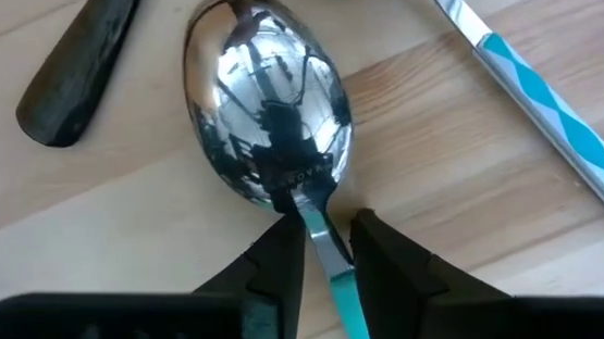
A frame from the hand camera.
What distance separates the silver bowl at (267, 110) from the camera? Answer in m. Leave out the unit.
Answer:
0.079
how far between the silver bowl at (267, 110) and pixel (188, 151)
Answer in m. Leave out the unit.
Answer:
0.026
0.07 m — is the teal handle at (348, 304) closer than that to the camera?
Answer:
No.
